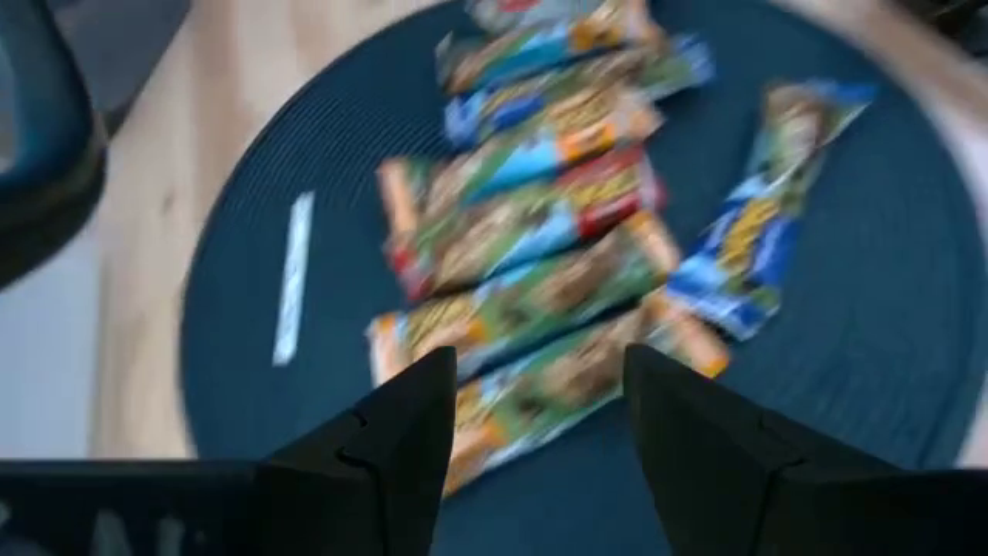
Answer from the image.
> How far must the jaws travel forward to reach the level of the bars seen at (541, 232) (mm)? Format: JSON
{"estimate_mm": 118}
